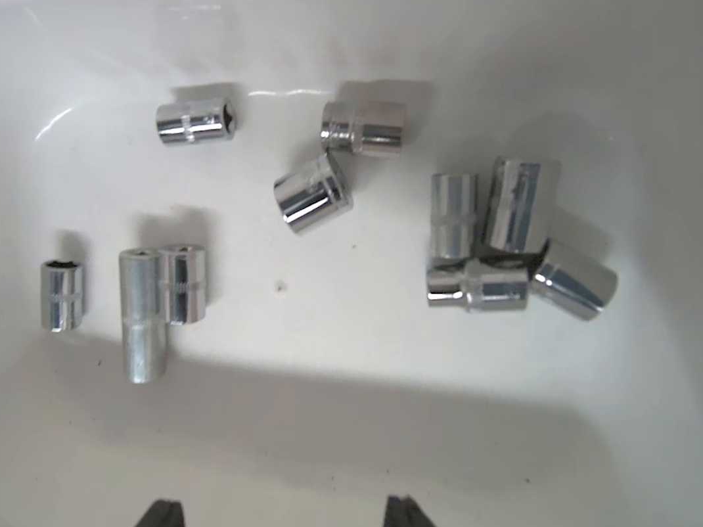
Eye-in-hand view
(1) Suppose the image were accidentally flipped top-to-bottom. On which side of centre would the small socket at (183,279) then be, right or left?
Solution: left
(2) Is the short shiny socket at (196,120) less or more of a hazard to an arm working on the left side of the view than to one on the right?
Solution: more
